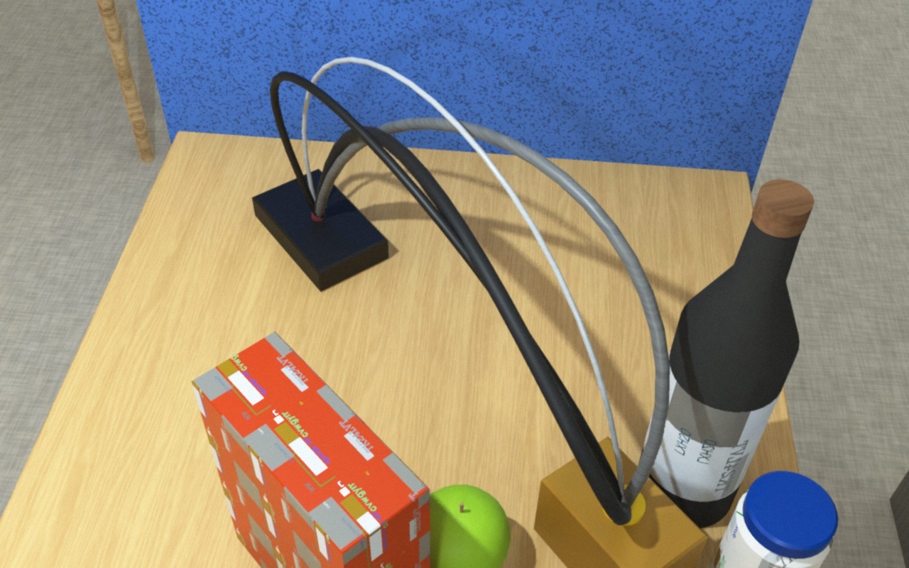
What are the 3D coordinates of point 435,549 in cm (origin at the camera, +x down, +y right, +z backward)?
(18.0, -1.3, -66.4)

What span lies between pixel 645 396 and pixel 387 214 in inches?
12.44

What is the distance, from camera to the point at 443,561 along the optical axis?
663 millimetres

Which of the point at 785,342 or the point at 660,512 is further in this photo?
the point at 660,512

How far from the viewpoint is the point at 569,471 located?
687 millimetres

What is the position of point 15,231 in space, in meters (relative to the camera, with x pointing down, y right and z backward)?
(-0.098, -0.823, -1.837)

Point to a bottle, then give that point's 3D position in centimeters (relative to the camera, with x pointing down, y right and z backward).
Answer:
(732, 361), at (4.8, 17.0, -60.0)

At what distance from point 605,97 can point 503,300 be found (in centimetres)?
42.0

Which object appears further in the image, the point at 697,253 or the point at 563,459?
the point at 697,253

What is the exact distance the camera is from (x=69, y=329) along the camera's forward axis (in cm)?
167.6

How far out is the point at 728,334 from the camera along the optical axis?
595 mm

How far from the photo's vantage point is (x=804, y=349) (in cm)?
167.4

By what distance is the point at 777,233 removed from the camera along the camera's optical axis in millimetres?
544

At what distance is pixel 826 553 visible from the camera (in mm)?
621

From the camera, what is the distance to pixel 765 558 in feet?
2.03

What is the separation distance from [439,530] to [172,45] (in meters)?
0.57

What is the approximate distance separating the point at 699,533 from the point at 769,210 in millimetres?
239

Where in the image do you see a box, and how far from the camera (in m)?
(307,468), 0.545 m

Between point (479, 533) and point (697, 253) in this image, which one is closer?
point (479, 533)
